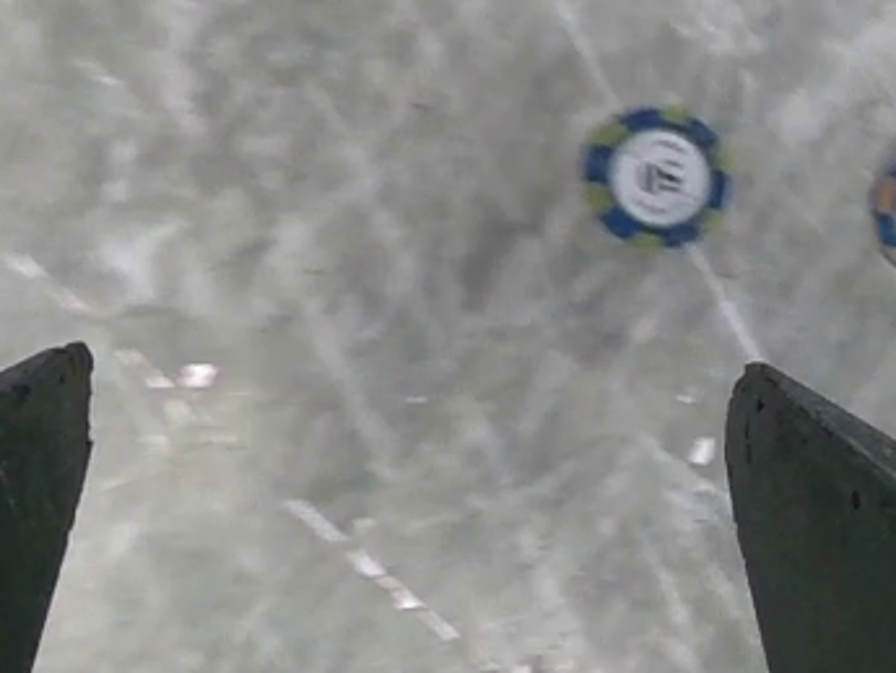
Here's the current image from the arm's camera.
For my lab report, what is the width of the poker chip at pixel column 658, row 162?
Best guess: 0.041 meters.
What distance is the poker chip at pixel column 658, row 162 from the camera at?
0.317 meters from the camera.
